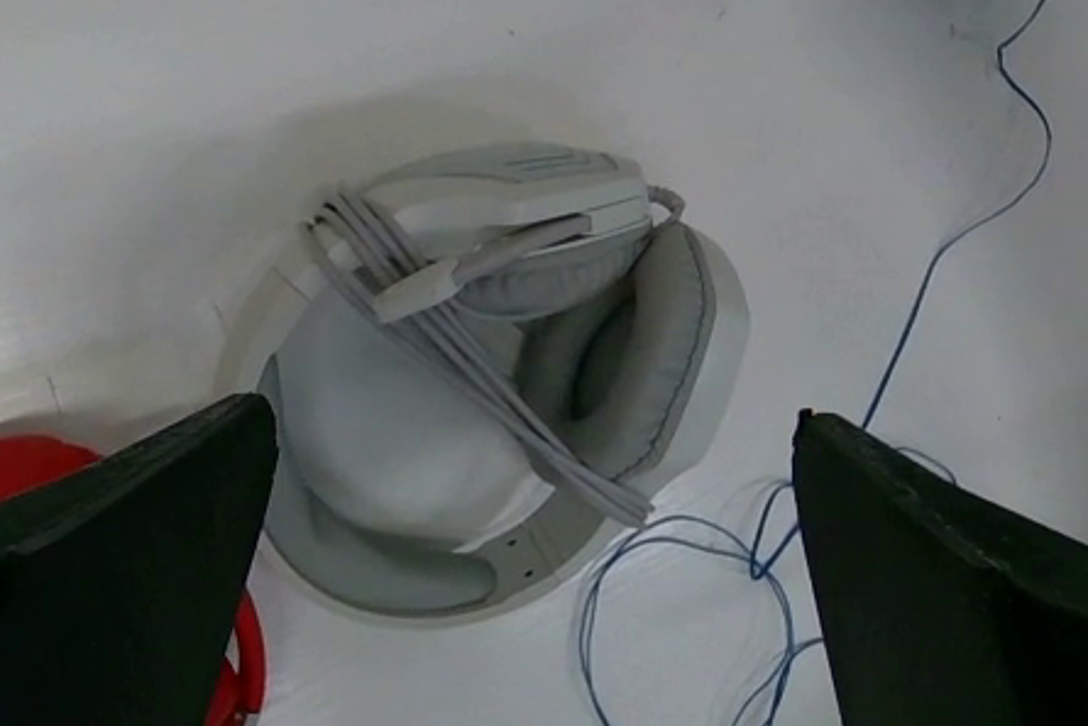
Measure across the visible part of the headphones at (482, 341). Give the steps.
Actual size: about 17.4 cm
Edges: (426, 159), (557, 579)
Size in the image = sqrt((557 - 426)^2 + (579 - 159)^2) = 440 px
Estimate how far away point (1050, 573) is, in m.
0.08
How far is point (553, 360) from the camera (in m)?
0.41
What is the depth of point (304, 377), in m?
0.39
